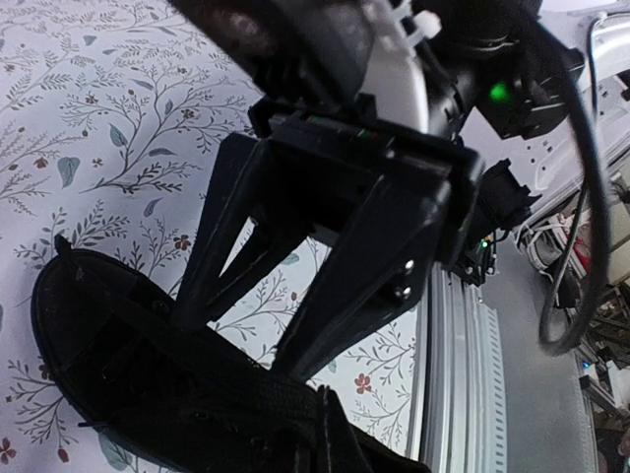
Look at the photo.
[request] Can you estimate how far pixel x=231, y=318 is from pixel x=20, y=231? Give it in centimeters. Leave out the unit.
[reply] 16.7
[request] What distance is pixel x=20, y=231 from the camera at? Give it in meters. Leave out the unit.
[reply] 0.170
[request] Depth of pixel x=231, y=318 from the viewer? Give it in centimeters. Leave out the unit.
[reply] 23.2
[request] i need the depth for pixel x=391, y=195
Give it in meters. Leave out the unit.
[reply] 0.097
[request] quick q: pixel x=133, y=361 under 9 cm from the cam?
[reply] no
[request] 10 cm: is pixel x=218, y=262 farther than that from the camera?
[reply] yes
